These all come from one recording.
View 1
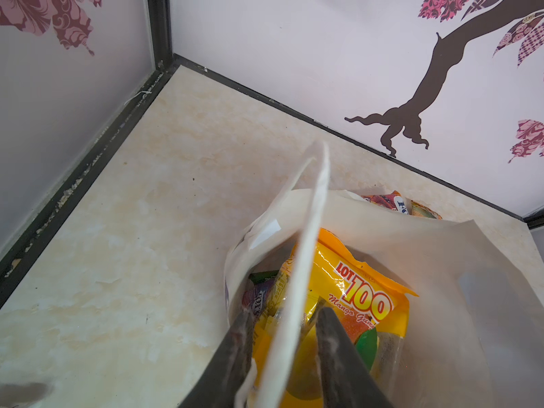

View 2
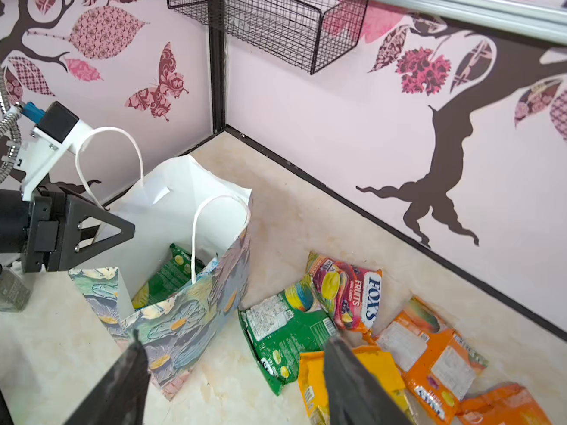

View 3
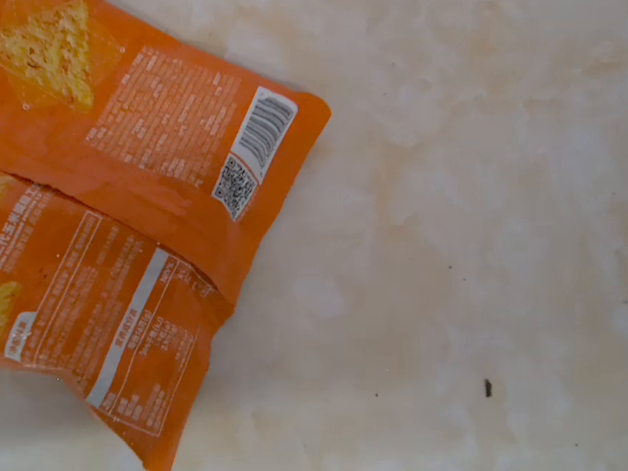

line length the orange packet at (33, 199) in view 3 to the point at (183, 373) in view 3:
6.7 centimeters.
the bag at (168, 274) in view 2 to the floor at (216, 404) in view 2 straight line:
19.8 centimeters.
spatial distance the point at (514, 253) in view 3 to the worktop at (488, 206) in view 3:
2.0 centimeters.
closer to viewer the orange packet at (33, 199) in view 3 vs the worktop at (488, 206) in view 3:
The orange packet.
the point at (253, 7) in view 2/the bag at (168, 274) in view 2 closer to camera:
The bag at (168, 274) in view 2.
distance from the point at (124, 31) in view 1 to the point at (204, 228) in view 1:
36.0 centimeters.
